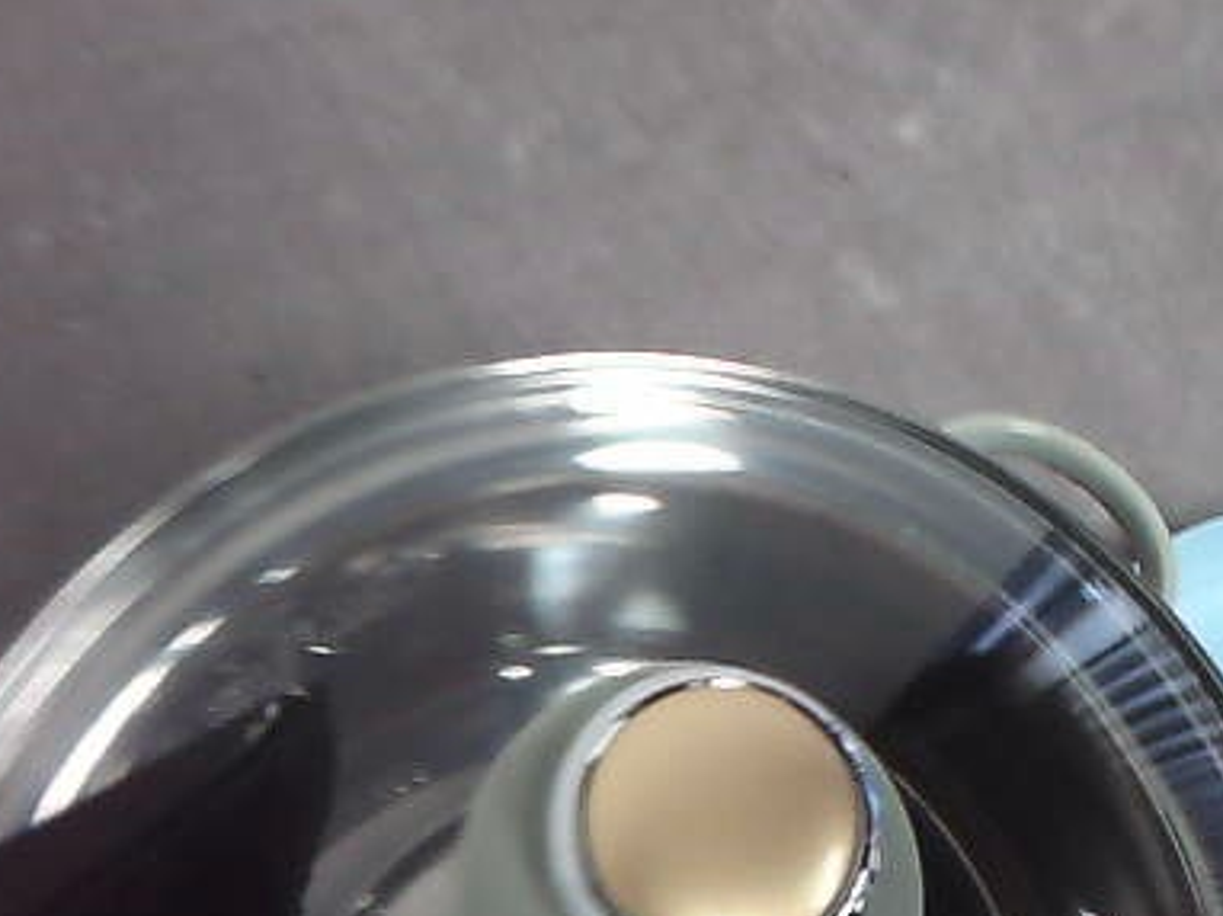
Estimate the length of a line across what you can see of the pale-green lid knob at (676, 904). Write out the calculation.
Actual size ≈ 6.6 cm
Edge pixels: (462, 904), (920, 904)
Size in pixels = 920 − 462 = 458 px
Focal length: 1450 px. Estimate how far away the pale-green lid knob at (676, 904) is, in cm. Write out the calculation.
Distance = focal length × actual size / size in pixels = 1450 × 6.6 / 458 = 20.9 cm
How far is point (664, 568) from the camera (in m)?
0.314
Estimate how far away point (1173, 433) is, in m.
0.515
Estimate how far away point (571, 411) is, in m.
0.304
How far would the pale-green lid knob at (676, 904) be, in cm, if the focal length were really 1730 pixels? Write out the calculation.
Distance = focal length × actual size / size in pixels = 1730 × 6.6 / 458 = 24.9 cm
